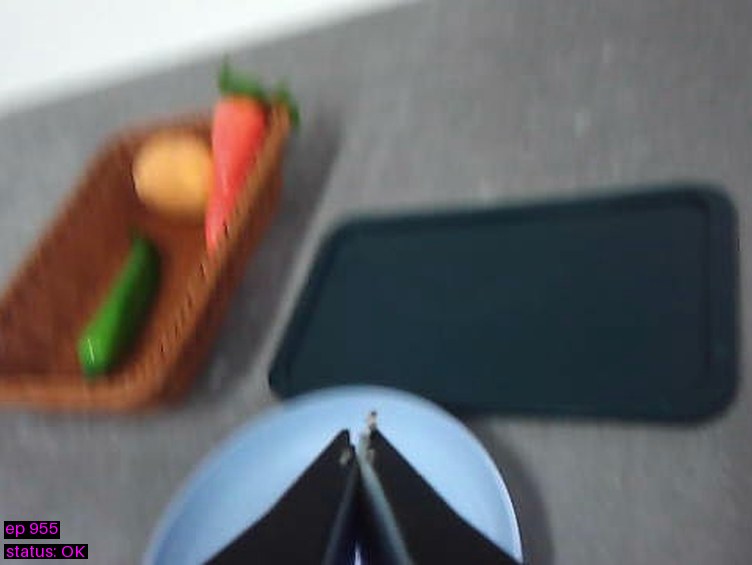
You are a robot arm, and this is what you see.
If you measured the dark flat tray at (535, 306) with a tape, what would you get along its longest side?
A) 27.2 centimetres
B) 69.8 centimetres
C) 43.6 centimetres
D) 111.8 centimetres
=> A)
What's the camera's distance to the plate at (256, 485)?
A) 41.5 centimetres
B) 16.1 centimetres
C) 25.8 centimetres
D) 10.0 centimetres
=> A)
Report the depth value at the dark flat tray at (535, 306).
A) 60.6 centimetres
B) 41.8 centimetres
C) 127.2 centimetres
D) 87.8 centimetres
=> B)
